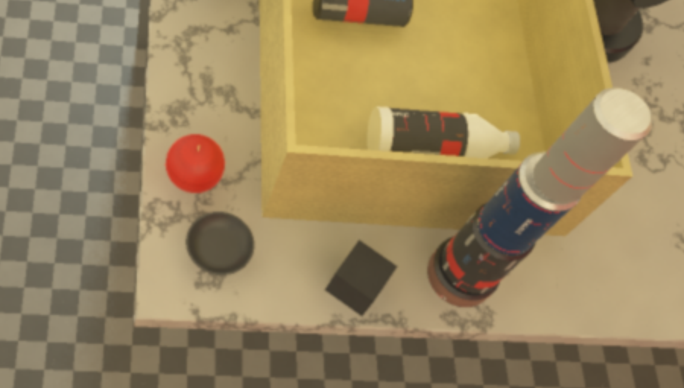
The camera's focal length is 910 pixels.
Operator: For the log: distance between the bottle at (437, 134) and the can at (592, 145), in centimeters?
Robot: about 36 cm
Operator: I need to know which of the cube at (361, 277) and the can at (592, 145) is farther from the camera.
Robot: the cube
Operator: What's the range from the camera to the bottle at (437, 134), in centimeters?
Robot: about 118 cm
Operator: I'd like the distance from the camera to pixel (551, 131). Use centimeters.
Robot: about 127 cm
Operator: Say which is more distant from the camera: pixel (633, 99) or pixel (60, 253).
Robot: pixel (60, 253)
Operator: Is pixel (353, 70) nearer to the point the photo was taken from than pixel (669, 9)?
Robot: yep
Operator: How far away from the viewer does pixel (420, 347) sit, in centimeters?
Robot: about 194 cm
